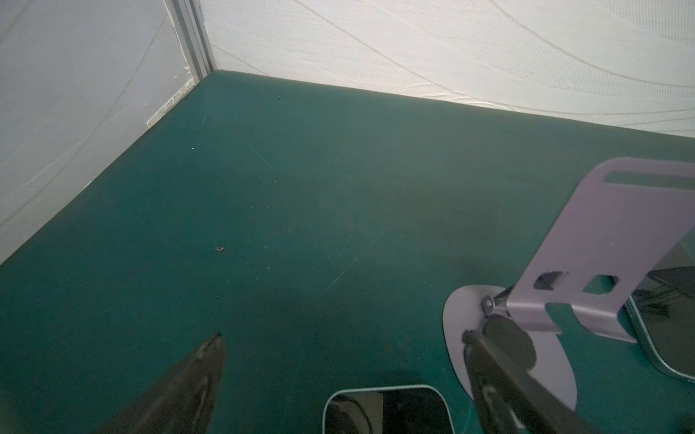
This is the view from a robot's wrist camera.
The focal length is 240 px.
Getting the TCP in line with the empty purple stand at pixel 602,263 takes 12.3 cm to the right and 1.4 cm up.
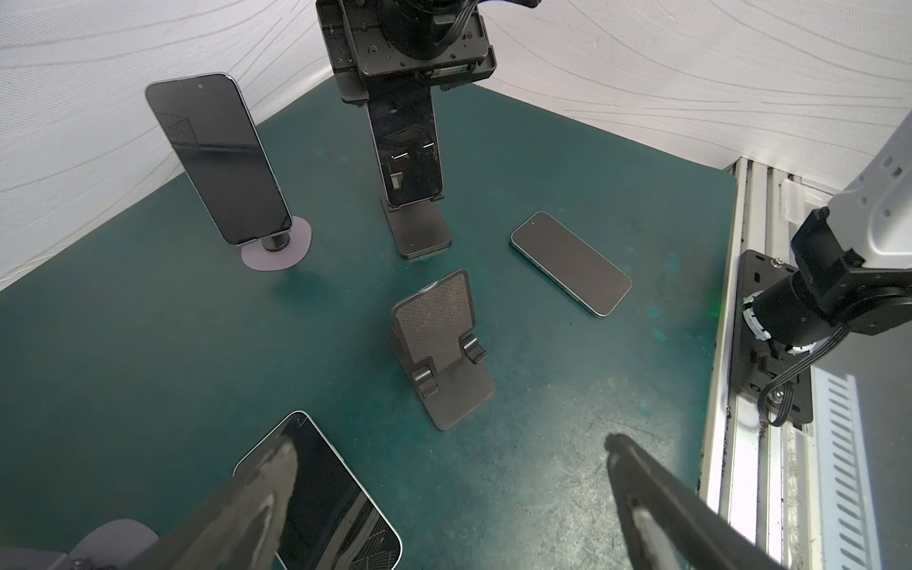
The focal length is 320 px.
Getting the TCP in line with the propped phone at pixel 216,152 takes 21.8 cm to the left and 4.7 cm up.
